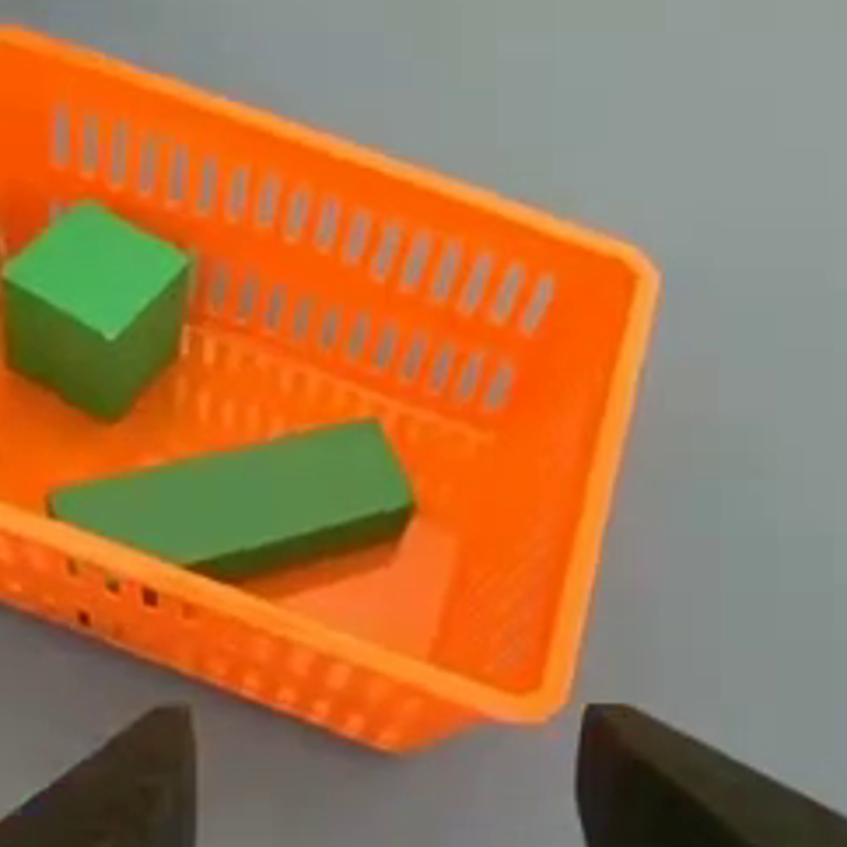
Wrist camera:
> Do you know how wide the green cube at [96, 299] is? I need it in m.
0.041 metres
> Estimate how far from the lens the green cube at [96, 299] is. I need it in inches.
9.1 inches
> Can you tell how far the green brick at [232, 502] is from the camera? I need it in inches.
8.8 inches
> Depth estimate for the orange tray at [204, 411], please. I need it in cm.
25.6 centimetres
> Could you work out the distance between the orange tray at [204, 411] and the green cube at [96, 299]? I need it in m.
0.038 metres
